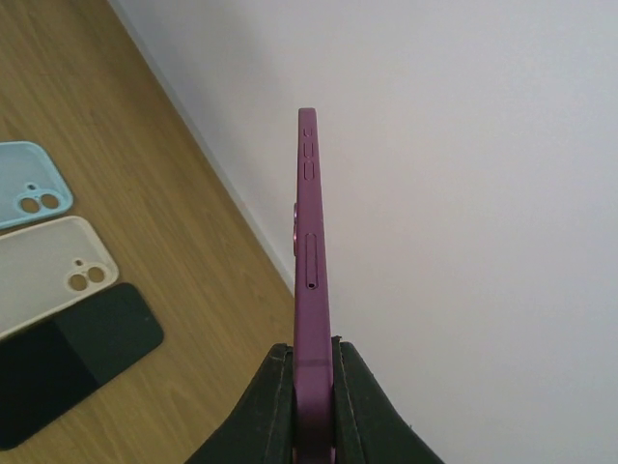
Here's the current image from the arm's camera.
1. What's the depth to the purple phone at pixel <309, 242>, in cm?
10.7 cm.
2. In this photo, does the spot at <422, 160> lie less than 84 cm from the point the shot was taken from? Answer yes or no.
Yes.
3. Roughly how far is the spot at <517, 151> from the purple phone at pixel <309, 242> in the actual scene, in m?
0.363 m.
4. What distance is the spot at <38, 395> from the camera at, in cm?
28.2 cm.
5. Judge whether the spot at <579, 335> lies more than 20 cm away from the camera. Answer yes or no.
Yes.
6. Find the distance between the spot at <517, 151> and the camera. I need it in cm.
38.7 cm.
